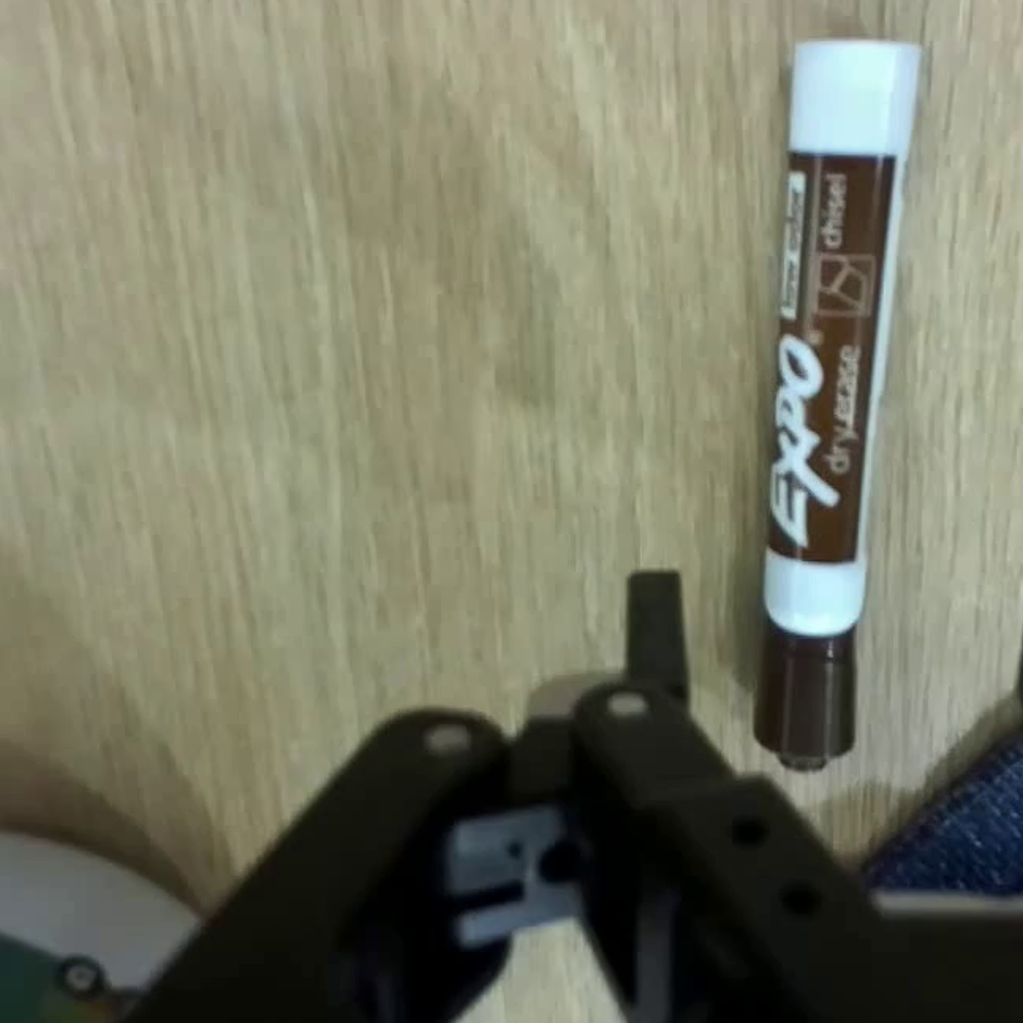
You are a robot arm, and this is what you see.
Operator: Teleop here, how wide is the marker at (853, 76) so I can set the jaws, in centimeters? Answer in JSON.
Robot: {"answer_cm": 1.5}
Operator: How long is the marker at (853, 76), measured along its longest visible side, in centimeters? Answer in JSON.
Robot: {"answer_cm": 11.4}
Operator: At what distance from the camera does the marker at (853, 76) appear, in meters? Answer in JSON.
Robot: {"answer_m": 0.159}
